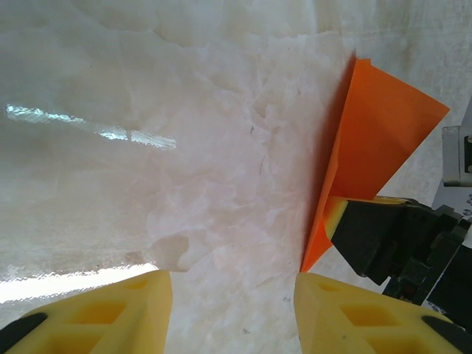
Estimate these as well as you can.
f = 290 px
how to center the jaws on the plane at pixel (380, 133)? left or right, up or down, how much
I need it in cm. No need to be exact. 12 cm right, then 0 cm up
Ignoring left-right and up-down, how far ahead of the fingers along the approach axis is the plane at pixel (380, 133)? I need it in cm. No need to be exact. 17 cm
